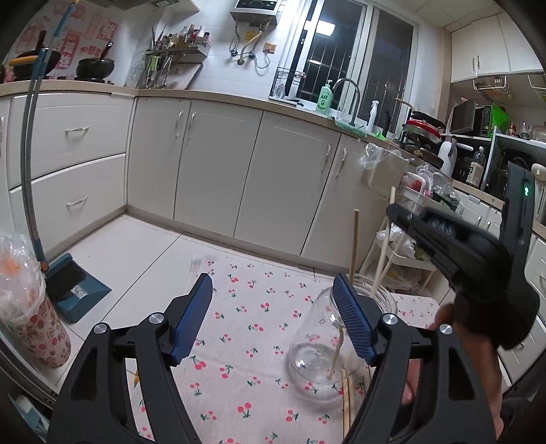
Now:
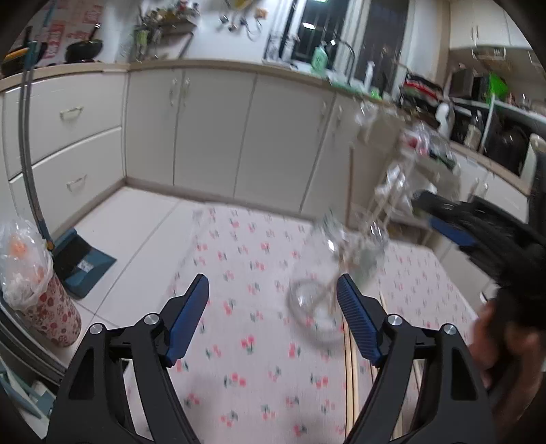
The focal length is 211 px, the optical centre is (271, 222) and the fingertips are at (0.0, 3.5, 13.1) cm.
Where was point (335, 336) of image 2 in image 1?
[333, 399]
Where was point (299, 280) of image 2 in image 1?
[299, 343]
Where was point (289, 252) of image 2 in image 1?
[289, 312]
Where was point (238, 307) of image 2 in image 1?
[235, 372]
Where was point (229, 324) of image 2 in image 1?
[225, 388]
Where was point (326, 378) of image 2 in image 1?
[322, 442]
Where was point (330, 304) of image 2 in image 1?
[330, 367]
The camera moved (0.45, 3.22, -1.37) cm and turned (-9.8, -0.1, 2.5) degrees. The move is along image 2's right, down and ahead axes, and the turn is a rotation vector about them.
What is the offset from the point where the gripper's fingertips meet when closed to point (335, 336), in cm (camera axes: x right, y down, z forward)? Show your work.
Match in image 1: (333, 399)
Lens distortion: too large to triangulate
Depth by eye ≈ 20.5 cm
Right of the camera ≈ 7.1 cm
Down from the camera ≈ 12.8 cm
From the fingertips = (right, down, depth) - fingertips = (7.1, 12.8, 20.5) - (0.0, 3.5, 13.1) = (7.1, 9.3, 7.4) cm
Between the fingers? no
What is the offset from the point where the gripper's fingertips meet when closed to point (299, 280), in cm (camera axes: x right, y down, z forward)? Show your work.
Match in image 1: (299, 343)
Lens distortion: too large to triangulate
Depth by eye ≈ 26.0 cm
Right of the camera ≈ 3.6 cm
Down from the camera ≈ 7.3 cm
From the fingertips = (right, down, depth) - fingertips = (3.6, 7.3, 26.0) - (0.0, 3.5, 13.1) = (3.6, 3.8, 12.9) cm
Between the fingers? no
